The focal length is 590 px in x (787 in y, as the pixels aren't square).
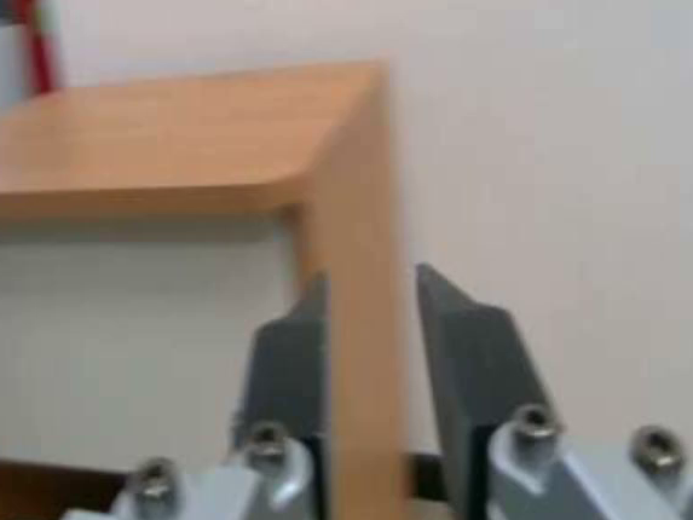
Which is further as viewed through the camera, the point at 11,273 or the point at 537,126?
the point at 537,126

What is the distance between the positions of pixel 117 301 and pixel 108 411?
7.3 centimetres

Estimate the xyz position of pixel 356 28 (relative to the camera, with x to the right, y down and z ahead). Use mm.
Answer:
(11, -189, 641)

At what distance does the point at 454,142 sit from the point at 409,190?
6.6 cm

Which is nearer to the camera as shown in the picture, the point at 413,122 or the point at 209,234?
the point at 209,234

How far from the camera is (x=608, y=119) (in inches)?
23.95

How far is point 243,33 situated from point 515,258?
36.5cm

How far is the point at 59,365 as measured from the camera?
0.417 m

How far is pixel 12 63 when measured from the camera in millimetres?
1016

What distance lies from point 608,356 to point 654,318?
5.8cm

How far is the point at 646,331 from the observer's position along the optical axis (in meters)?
0.669

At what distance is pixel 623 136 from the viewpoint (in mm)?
611

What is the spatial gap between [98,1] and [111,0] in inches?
0.72

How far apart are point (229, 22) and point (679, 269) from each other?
21.02 inches

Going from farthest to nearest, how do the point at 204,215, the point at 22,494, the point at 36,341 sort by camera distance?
the point at 22,494, the point at 36,341, the point at 204,215

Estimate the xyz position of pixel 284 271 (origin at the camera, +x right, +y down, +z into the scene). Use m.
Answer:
(-0.035, 0.005, 0.344)

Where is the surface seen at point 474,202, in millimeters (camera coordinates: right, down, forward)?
(145, -49, 669)

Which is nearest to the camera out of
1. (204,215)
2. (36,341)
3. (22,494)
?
(204,215)

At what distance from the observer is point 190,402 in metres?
0.397

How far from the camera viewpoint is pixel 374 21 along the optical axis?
2.080 ft

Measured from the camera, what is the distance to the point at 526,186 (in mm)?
650

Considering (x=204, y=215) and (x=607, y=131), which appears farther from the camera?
(x=607, y=131)

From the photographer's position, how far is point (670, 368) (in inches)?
26.57
